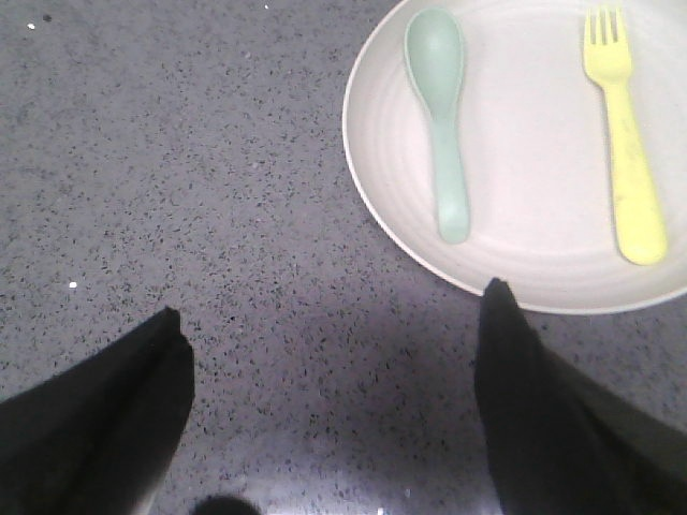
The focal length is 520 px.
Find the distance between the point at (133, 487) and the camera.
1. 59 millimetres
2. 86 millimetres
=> 2.
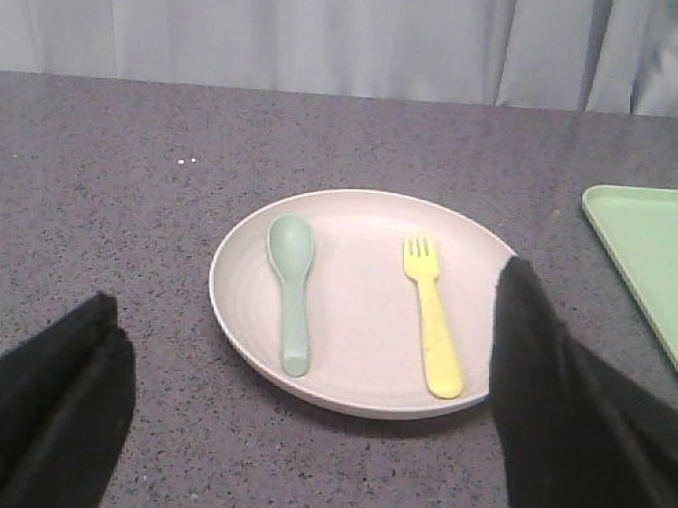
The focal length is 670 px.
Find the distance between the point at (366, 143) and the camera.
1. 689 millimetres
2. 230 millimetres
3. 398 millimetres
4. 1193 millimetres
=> 1.
